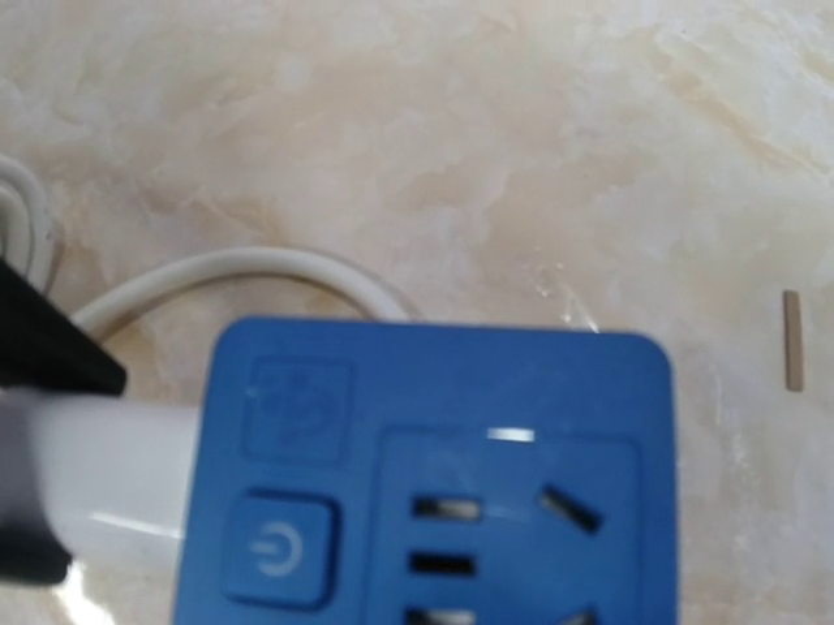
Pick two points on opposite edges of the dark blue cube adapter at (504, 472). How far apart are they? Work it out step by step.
Physical span ≈ 5.7 cm
Edges: (196, 472), (674, 472)
Span in the image = 674 − 196 = 478 px
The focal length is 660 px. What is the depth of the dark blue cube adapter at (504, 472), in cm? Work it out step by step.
Depth = focal length × physical span / span in the image = 660 × 5.7 / 478 = 7.9 cm
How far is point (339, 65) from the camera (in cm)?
21.6
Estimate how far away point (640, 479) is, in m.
0.073
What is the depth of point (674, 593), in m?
0.068
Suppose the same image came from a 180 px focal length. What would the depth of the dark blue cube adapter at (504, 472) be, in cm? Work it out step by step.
Depth = focal length × physical span / span in the image = 180 × 5.7 / 478 = 2.1 cm
